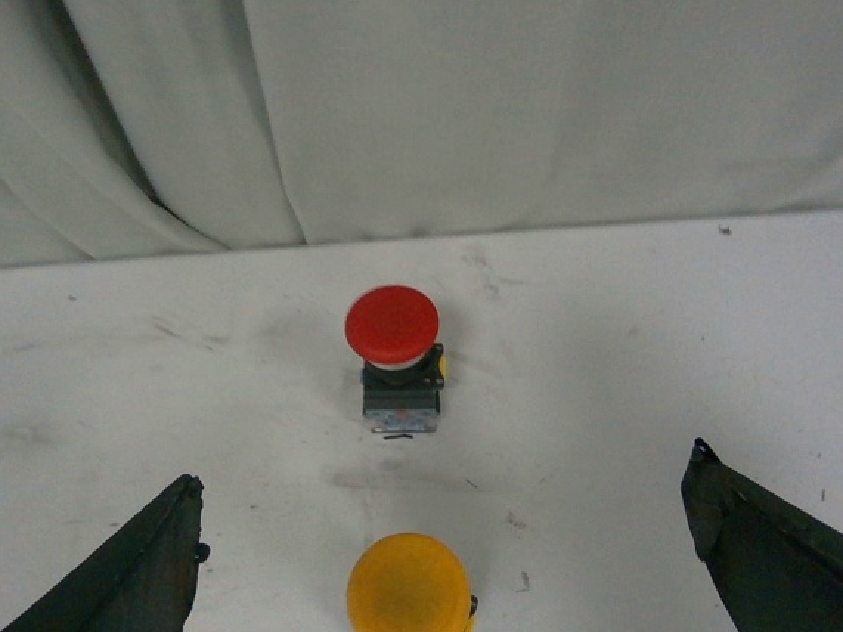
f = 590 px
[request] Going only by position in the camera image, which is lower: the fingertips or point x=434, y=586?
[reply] point x=434, y=586
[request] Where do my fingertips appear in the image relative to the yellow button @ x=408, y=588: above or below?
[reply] above
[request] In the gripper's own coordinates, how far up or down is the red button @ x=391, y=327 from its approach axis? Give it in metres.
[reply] 0.042 metres down
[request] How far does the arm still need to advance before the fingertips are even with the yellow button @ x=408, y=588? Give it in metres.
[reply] 0.042 metres
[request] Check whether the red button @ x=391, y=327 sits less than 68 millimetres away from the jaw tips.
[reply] no
